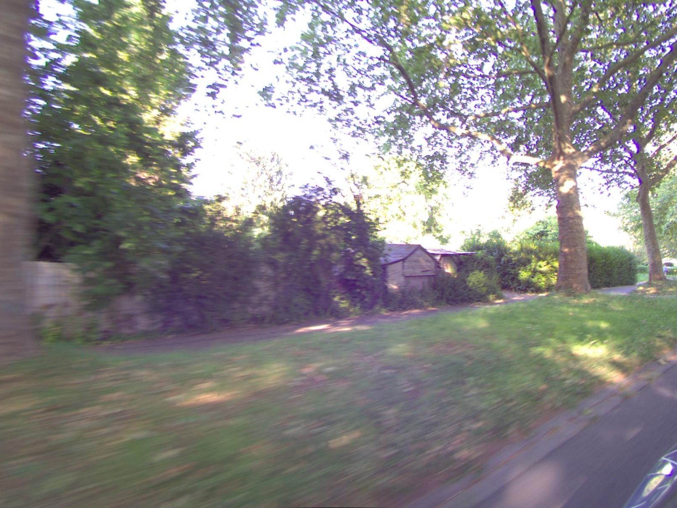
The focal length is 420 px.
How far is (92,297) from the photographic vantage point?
9.08 m

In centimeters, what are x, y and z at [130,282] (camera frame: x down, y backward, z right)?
(65, -986, -488)

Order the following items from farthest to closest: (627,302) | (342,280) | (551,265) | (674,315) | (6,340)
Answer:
(551,265) → (342,280) → (627,302) → (674,315) → (6,340)

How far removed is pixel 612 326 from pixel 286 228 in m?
8.54

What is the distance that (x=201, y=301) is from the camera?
34.4 feet

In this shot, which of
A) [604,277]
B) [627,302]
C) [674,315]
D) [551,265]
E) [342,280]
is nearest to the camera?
[674,315]

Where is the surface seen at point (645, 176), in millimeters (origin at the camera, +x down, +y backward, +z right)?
(-3944, -22279, 16301)

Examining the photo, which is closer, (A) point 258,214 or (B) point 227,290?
(B) point 227,290

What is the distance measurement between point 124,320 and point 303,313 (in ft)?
16.2

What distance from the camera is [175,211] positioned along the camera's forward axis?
442 inches

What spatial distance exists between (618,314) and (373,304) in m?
7.66

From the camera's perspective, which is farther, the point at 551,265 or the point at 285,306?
the point at 551,265

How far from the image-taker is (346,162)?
1431cm

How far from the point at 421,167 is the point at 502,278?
26.4 feet

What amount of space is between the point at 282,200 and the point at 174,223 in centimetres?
332

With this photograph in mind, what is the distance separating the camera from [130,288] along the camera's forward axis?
9.89 metres

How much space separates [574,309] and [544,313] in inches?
52.6

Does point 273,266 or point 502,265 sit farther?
point 502,265

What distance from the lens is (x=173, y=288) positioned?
10230 millimetres

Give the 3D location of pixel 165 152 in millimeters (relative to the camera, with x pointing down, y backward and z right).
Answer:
(-2547, -10923, -4526)

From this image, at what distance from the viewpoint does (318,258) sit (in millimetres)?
12989

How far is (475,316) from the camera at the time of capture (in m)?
8.34

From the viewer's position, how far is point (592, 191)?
26.2 metres
